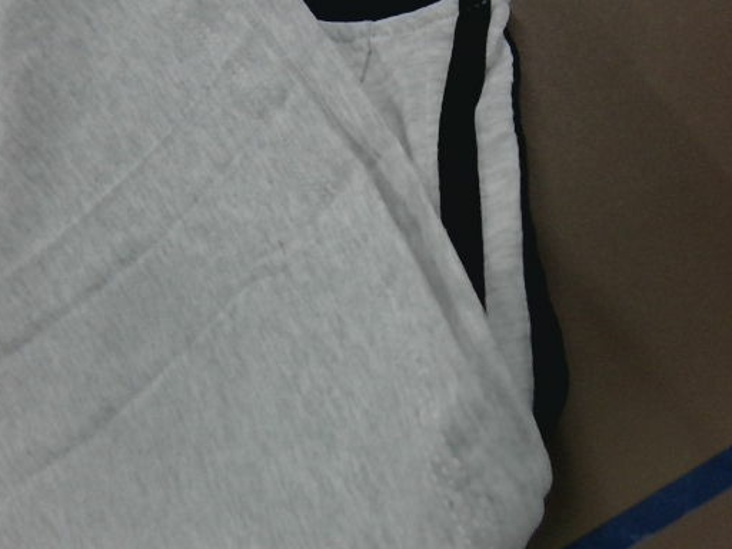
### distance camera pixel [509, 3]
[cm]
about 21.5 cm

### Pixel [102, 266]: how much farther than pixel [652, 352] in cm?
about 3.3 cm

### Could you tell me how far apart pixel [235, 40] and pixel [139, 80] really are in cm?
about 3.8 cm

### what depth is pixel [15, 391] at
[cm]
about 23.0 cm

